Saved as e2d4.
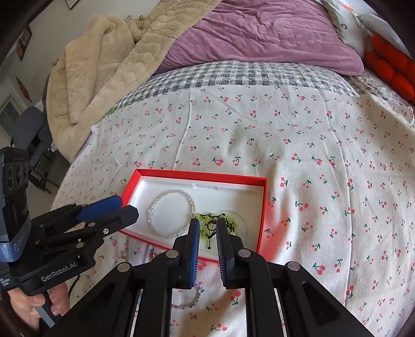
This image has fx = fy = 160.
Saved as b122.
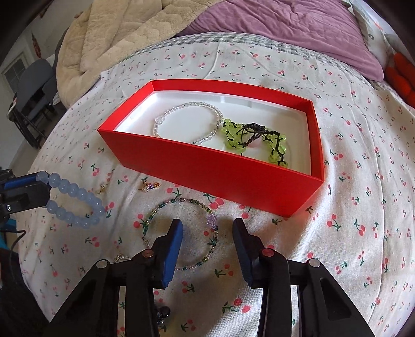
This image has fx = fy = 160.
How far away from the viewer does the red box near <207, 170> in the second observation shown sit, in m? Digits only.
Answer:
0.105
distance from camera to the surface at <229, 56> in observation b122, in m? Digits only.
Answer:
0.244
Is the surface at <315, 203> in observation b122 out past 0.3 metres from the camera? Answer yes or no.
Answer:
no
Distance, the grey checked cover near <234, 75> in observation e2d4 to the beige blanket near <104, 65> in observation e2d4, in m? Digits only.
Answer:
0.660
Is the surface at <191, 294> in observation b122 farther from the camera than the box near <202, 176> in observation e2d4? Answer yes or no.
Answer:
no
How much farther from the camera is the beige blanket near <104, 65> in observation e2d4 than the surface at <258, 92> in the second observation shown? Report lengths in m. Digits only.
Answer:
0.357
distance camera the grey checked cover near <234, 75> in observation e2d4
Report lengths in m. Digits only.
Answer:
0.325
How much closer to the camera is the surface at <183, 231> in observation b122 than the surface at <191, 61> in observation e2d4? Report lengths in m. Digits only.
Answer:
0.315
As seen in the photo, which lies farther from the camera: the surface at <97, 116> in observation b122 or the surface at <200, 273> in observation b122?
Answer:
surface at <97, 116> in observation b122
